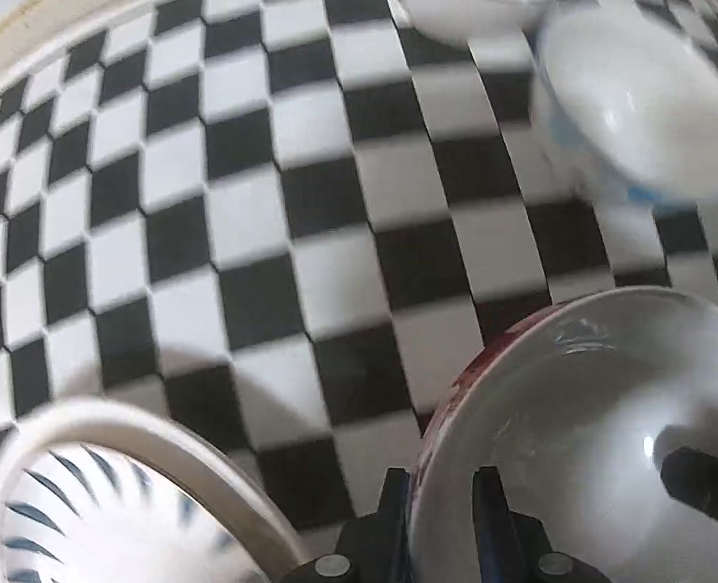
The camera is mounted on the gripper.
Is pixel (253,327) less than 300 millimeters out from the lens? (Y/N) Y
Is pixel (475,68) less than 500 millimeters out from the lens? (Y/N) Y
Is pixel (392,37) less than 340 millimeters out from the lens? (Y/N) Y
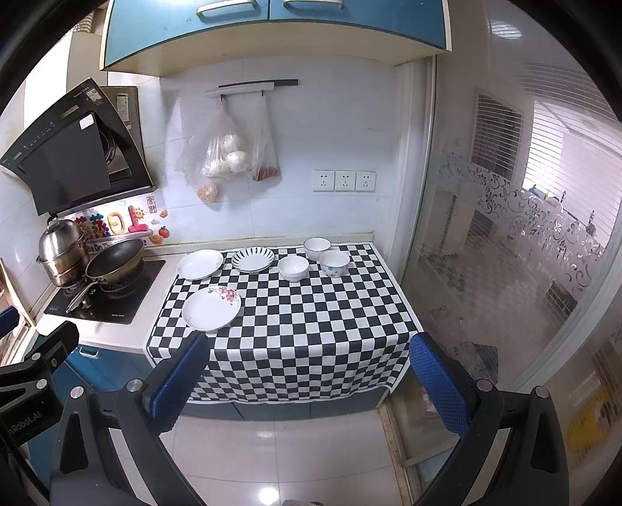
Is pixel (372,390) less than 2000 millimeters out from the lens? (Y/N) Y
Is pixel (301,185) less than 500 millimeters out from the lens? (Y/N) N
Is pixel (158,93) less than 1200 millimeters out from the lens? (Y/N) Y
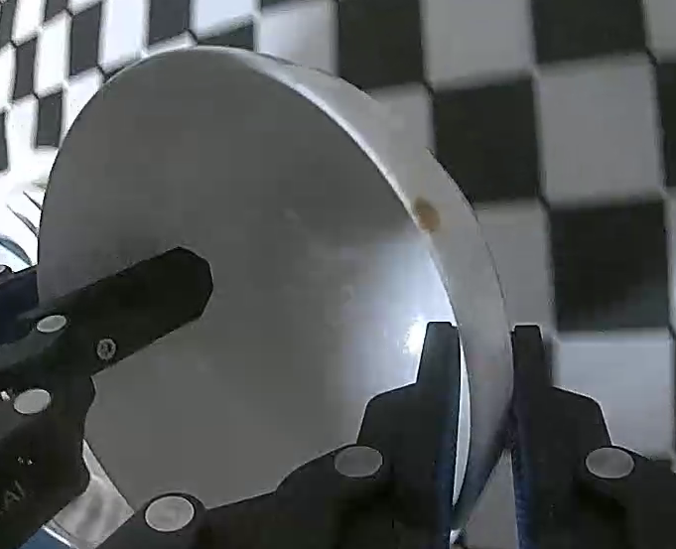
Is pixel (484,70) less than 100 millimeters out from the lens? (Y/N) N
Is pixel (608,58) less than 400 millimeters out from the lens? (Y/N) Y
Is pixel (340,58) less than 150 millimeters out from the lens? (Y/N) N
